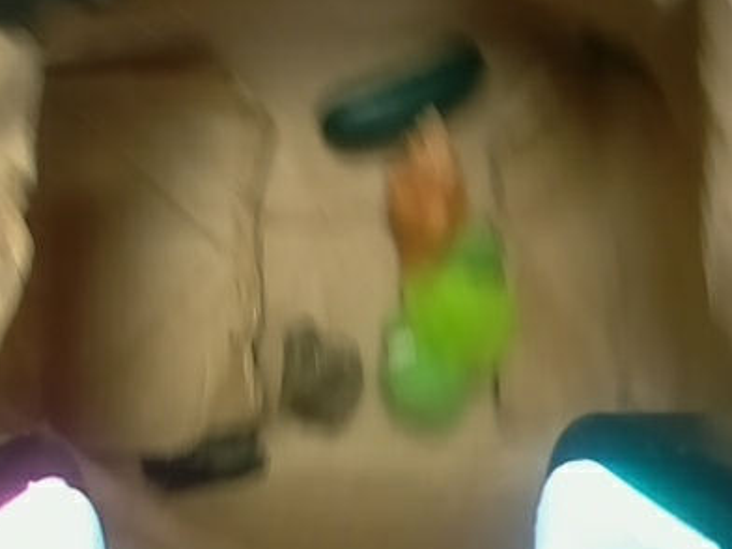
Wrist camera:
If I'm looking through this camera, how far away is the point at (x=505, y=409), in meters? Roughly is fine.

It's about 0.27 meters away.

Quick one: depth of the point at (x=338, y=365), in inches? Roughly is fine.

Depth: 9 inches.

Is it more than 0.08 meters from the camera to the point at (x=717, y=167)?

Yes

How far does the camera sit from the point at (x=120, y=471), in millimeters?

Estimated at 237 millimeters.

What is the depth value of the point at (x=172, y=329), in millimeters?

245 millimeters, roughly.

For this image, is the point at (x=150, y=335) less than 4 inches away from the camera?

No

